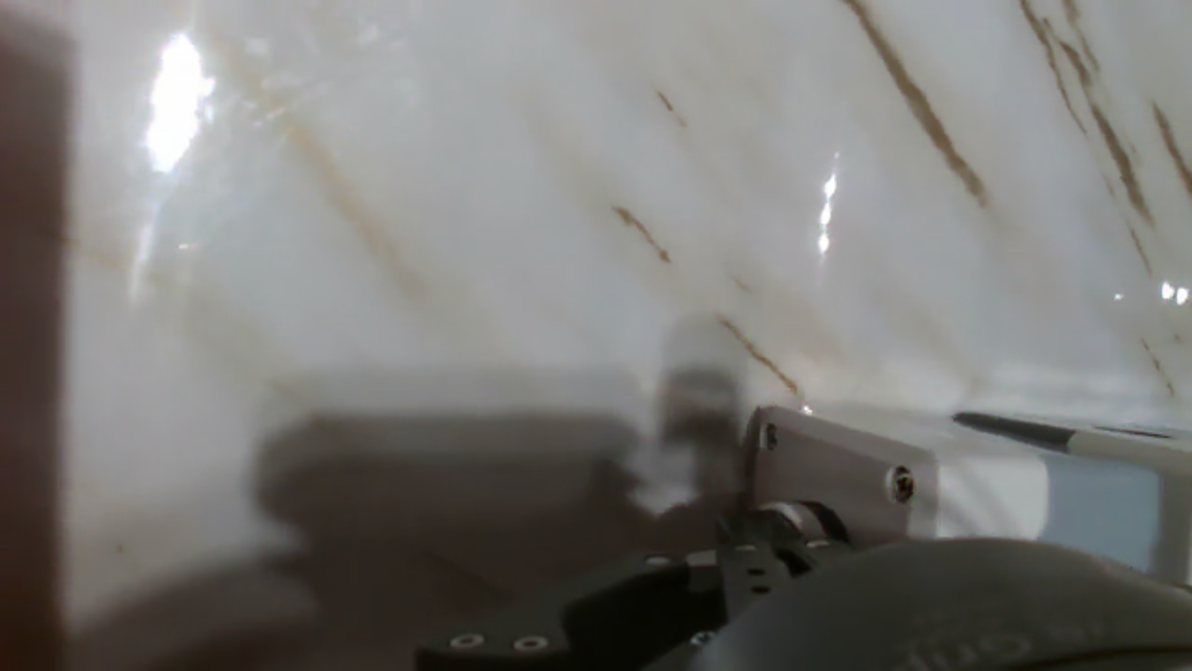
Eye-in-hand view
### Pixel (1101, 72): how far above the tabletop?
~0 centimetres.

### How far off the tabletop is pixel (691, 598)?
~10 centimetres.

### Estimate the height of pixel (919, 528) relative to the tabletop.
~7 centimetres.

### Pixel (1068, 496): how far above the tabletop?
~7 centimetres.

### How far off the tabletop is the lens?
~21 centimetres.

